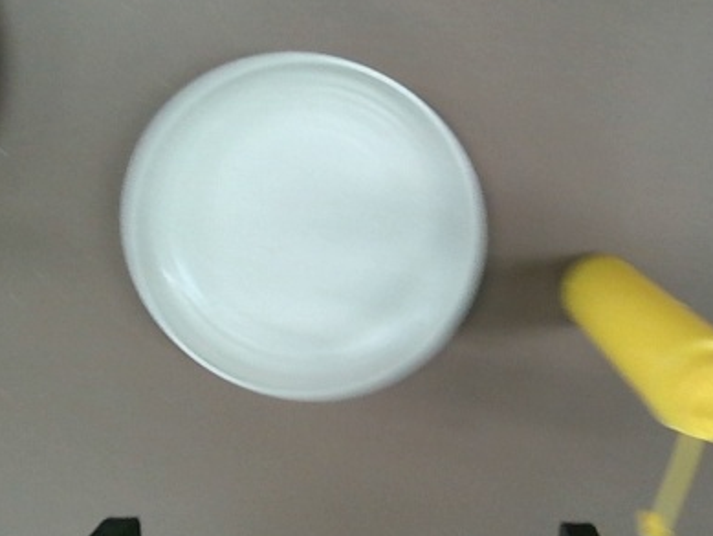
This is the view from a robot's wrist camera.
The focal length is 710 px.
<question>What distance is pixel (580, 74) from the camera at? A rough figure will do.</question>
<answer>Around 16 in.</answer>
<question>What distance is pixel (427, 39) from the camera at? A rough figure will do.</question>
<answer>Around 15 in.</answer>
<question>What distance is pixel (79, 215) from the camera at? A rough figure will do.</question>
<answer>Around 17 in.</answer>
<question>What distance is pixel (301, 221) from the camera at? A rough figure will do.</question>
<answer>Around 16 in.</answer>
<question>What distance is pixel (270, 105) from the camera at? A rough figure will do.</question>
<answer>Around 15 in.</answer>
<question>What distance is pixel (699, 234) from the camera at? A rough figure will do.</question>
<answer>Around 16 in.</answer>
